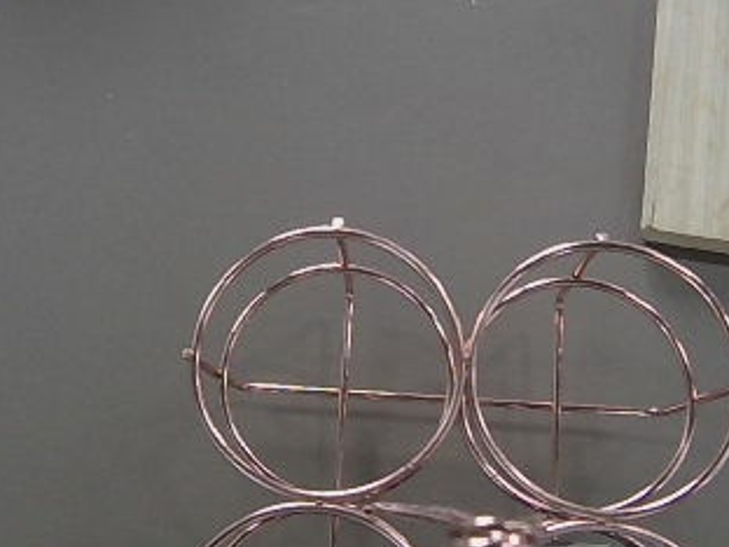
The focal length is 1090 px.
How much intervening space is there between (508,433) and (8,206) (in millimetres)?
244

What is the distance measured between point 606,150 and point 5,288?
0.278m

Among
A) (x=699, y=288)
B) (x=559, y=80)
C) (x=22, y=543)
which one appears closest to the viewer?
(x=22, y=543)

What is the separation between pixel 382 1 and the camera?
20.65 inches

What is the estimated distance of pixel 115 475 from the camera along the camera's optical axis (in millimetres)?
456

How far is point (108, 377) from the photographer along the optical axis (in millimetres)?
468

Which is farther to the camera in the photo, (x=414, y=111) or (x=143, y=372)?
(x=414, y=111)

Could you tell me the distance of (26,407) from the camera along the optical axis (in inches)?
18.24

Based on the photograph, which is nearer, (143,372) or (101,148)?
(143,372)

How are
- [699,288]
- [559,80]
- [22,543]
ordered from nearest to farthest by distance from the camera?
1. [22,543]
2. [699,288]
3. [559,80]

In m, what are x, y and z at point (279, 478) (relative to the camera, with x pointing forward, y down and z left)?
(0.457, 0.085, 0.036)

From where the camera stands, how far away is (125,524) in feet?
1.476

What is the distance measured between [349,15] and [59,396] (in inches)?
8.77

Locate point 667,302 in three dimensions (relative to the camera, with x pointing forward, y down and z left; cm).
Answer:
(48.2, 1.3, -13.4)

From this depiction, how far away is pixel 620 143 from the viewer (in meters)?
0.505

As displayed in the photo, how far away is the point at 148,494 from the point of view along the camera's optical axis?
45.4 centimetres

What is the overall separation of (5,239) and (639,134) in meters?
0.293

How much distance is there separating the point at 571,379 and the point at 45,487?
226 millimetres

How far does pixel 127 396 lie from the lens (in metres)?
0.465

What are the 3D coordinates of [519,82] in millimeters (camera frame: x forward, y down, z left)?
(513, -90, -74)

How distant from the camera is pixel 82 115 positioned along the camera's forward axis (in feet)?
1.653

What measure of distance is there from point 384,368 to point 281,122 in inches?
4.93

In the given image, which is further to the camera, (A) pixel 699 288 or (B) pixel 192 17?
(B) pixel 192 17
